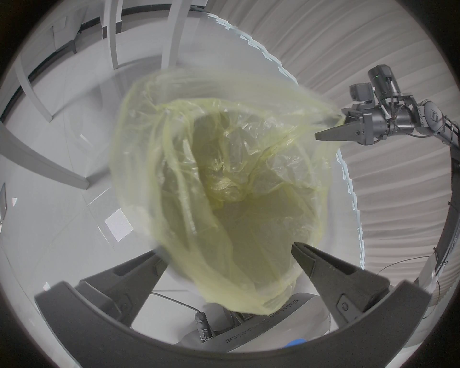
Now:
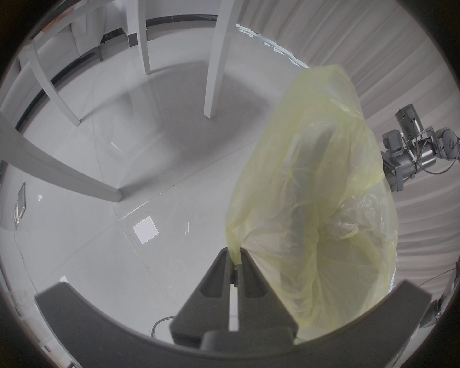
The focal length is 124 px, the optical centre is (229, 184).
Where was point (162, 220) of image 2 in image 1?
[123, 203]
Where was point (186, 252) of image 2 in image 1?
[144, 231]
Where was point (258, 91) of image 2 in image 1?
[220, 85]
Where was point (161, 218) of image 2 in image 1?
[122, 201]
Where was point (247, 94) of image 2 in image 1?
[208, 87]
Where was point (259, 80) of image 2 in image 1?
[224, 73]
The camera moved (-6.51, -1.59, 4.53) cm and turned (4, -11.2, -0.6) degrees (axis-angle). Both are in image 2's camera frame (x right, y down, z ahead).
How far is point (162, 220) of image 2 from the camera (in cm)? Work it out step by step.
Same point in image 1: (123, 203)
Lens distortion: too large to triangulate
Estimated depth ≈ 25.0 cm
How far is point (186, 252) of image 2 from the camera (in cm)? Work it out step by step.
Same point in image 1: (144, 231)
Lens distortion: too large to triangulate
Estimated depth ≈ 24.5 cm
